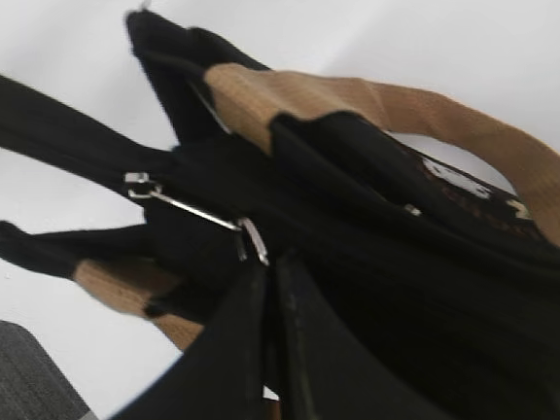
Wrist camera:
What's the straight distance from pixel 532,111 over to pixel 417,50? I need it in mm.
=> 76
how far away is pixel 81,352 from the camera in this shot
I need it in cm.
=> 34.7
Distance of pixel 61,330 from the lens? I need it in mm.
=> 353
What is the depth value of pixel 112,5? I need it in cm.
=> 36.6
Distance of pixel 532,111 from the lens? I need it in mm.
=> 272
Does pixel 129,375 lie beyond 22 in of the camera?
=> no
